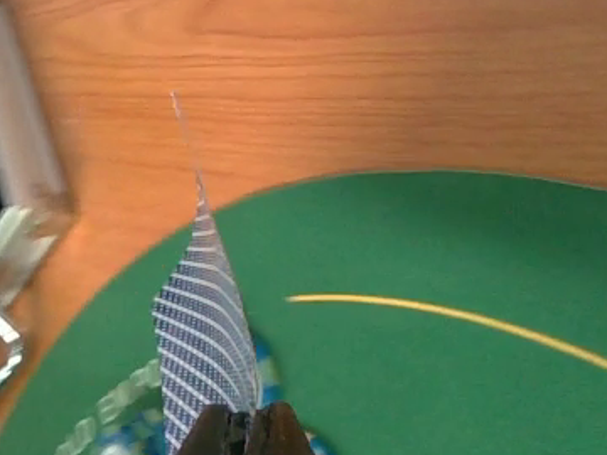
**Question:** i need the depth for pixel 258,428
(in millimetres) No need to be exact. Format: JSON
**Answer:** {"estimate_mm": 85}

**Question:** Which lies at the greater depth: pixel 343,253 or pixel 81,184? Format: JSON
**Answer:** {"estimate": "pixel 81,184"}

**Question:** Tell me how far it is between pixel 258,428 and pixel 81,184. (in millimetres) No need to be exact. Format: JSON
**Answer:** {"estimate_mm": 252}

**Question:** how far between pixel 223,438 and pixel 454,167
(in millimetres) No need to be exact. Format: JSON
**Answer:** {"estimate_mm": 124}

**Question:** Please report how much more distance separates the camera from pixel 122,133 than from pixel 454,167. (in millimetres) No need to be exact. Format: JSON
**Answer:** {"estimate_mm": 109}

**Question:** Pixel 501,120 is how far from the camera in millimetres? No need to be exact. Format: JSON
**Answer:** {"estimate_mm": 179}

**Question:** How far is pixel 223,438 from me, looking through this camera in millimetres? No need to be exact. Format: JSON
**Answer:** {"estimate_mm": 81}

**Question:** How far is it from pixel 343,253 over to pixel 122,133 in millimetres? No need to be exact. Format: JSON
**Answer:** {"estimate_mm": 142}

